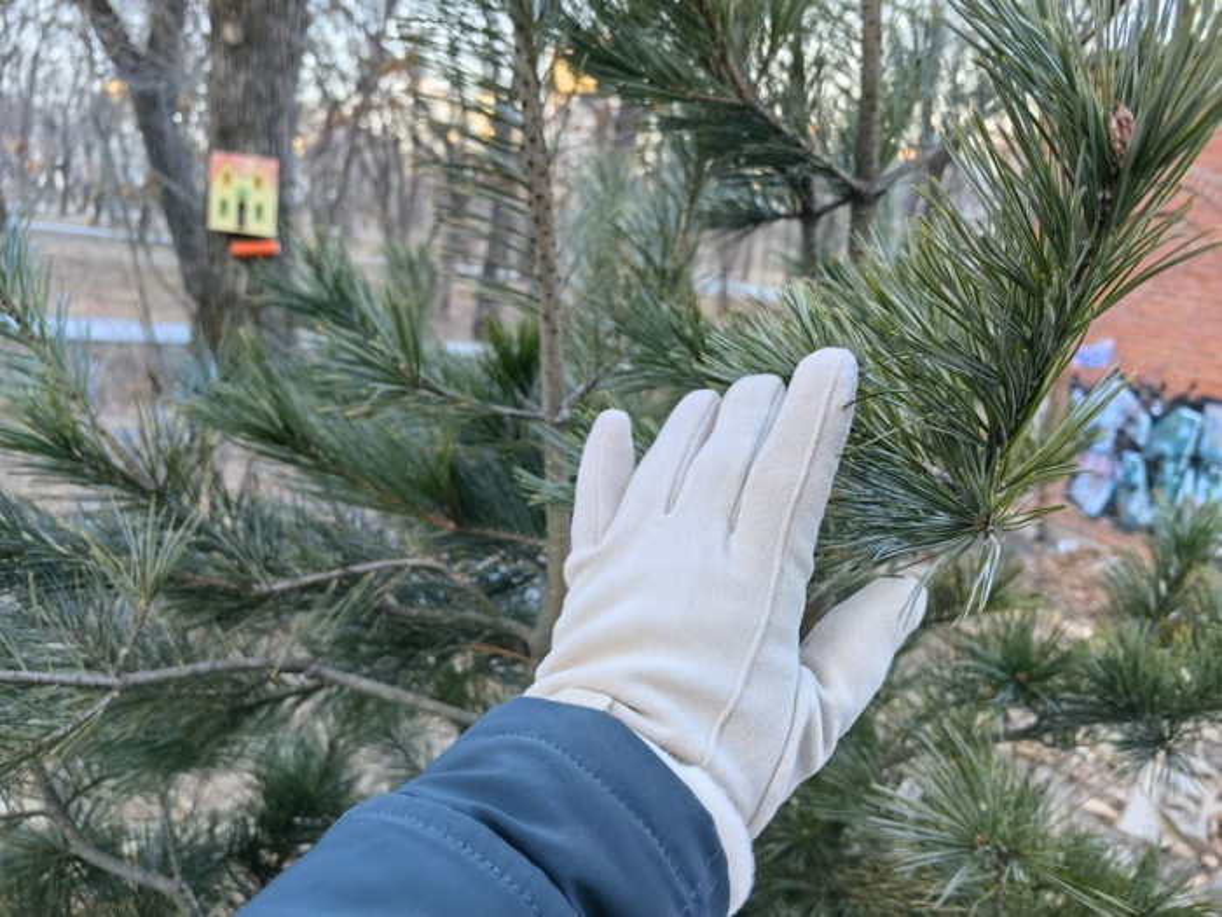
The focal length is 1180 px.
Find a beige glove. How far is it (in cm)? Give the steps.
Location: (721, 596)
Edges: (732, 386), (732, 910)
Size in pixels = 910 - 386 = 524 px
Real size ≈ 21.0 cm
Distance from the camera = focal length · real size / size in pixels = 1180 · 21.0 / 524 = 47.3 cm
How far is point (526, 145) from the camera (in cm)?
56.8
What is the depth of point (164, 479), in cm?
67.5
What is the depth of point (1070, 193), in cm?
35.2
